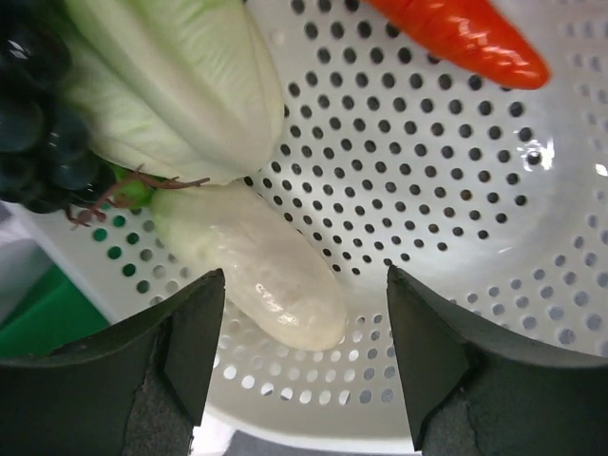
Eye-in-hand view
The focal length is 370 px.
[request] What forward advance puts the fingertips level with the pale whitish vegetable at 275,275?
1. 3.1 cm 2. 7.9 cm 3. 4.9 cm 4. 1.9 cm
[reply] 4
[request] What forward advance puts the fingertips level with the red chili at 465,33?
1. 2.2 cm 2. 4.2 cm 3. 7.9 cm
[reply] 2
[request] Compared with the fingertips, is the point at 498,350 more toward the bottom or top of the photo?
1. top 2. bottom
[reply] 2
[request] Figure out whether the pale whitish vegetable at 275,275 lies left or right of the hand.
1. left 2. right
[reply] 1
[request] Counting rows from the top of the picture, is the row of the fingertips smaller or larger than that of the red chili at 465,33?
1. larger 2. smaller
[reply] 1
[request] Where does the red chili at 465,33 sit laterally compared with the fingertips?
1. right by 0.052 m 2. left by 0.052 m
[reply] 1
